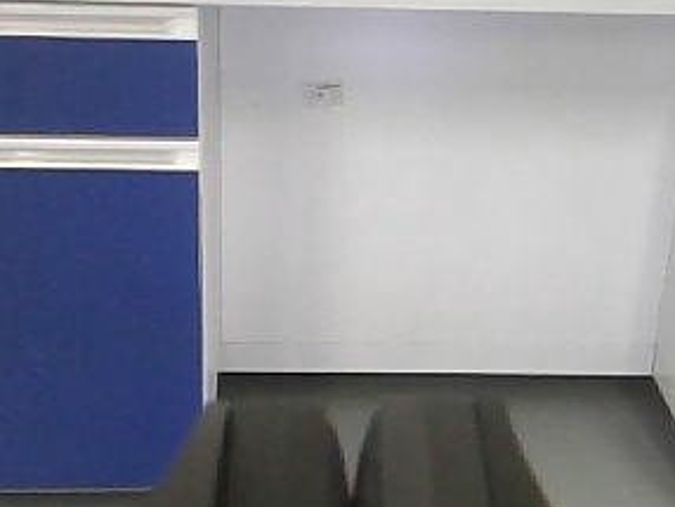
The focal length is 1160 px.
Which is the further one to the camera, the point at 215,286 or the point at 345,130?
the point at 345,130

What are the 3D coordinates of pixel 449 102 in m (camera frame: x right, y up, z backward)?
(0.153, 0.205, -1.564)

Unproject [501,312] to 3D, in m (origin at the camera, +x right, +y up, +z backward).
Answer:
(0.243, -0.087, -1.715)

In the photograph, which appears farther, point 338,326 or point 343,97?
point 338,326

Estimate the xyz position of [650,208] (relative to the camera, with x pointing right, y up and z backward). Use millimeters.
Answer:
(446, 64, -1646)

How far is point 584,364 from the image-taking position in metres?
1.76

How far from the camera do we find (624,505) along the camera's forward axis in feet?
5.07

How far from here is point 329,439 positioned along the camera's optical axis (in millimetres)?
106

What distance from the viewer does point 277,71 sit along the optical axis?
153.9cm

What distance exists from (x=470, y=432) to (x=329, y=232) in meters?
1.55

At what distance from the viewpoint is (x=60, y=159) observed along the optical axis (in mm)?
1214

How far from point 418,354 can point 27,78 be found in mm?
792

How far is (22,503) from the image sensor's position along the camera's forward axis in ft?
4.89

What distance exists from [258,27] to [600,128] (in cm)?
49.0

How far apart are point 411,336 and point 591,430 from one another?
290 mm

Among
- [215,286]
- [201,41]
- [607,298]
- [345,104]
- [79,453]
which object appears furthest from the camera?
[607,298]

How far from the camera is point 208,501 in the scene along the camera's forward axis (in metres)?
0.09

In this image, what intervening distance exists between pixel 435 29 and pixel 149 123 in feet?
1.58

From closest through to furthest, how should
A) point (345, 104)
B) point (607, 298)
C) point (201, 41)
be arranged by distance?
point (201, 41) → point (345, 104) → point (607, 298)

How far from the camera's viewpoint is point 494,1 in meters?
1.14

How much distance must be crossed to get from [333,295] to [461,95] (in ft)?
1.16

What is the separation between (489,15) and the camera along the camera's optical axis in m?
1.50

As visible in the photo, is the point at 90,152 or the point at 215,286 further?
the point at 215,286
